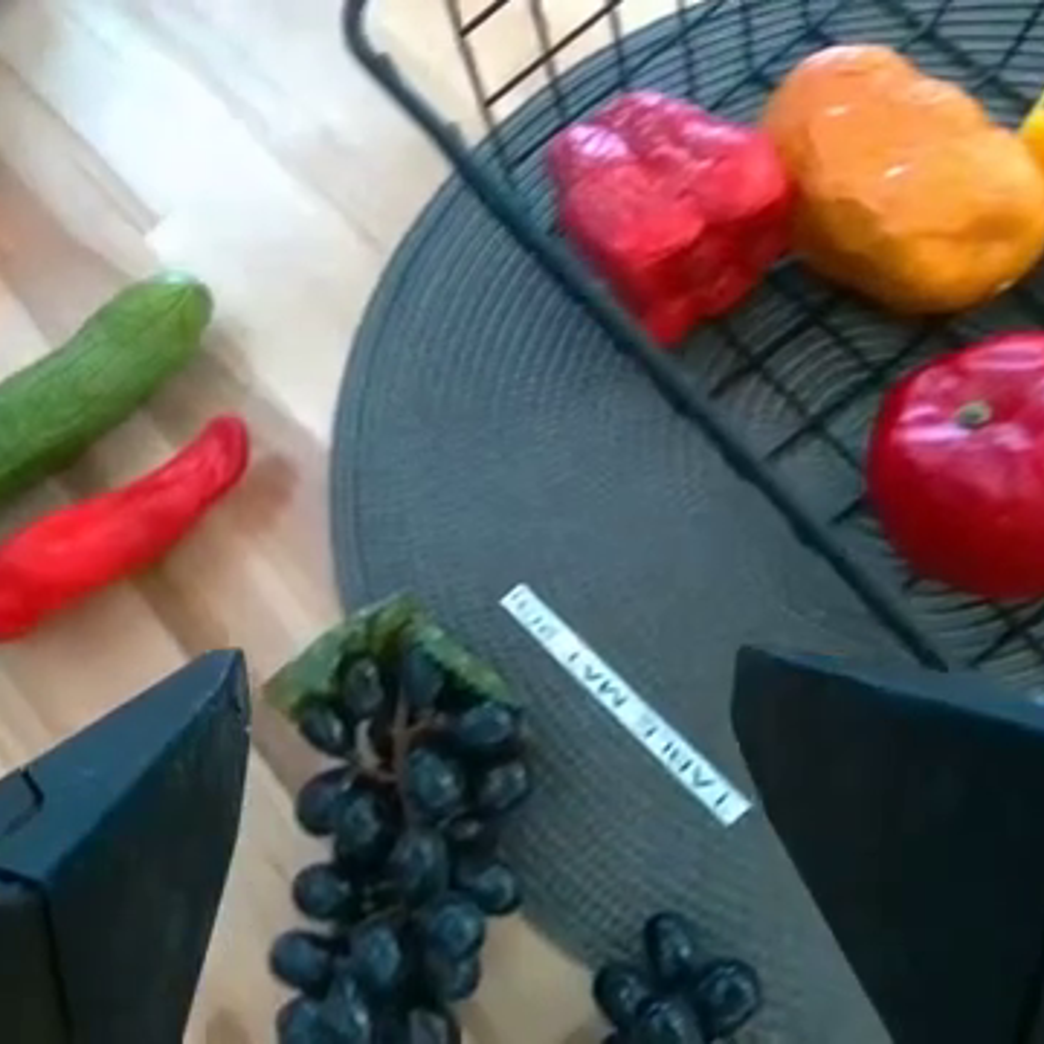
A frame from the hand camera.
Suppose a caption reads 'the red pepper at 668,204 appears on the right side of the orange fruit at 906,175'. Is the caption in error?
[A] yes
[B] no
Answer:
[A] yes
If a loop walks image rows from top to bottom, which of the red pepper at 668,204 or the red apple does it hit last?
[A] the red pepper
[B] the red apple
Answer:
[B] the red apple
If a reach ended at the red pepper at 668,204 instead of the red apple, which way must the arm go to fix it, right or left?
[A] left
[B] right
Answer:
[B] right
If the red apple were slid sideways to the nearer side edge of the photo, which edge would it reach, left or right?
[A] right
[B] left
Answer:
[A] right
